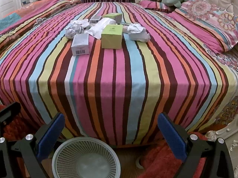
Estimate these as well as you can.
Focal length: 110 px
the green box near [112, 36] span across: 6 cm
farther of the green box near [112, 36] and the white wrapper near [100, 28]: the white wrapper
